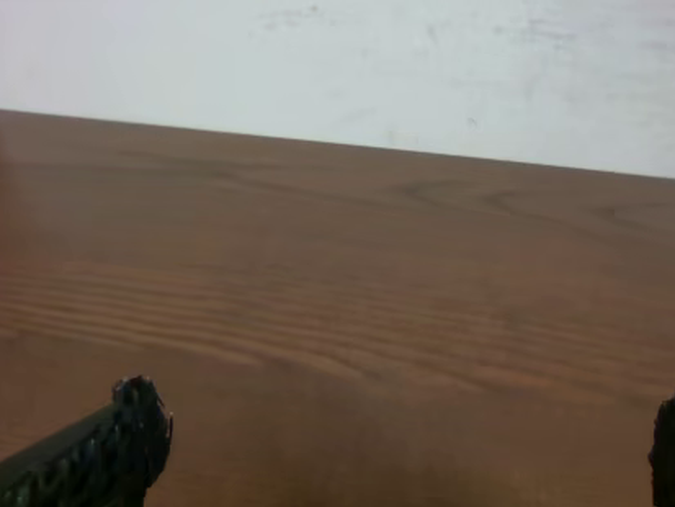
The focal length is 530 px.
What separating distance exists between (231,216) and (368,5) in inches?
10.09

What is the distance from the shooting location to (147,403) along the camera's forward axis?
10.4 centimetres

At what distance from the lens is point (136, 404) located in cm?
9.9

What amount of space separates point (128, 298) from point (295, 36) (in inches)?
12.94

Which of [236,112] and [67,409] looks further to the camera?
[236,112]

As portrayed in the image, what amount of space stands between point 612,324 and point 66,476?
364mm

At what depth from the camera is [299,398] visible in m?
0.312

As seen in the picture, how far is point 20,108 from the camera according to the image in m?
0.677

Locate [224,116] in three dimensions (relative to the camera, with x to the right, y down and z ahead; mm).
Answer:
(-127, -157, 631)

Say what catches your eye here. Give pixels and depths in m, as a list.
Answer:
- white wall (453,46): 0.536 m

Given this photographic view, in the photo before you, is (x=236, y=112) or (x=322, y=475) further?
(x=236, y=112)

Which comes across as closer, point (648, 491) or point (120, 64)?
point (648, 491)

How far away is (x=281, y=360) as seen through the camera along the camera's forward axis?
337mm

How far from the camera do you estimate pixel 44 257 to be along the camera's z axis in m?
0.429

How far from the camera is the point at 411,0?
521 millimetres

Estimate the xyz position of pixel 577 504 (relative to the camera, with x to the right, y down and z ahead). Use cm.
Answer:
(11.9, 12.5, 25.0)

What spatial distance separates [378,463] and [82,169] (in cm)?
43.4

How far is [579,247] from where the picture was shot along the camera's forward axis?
1.449 feet
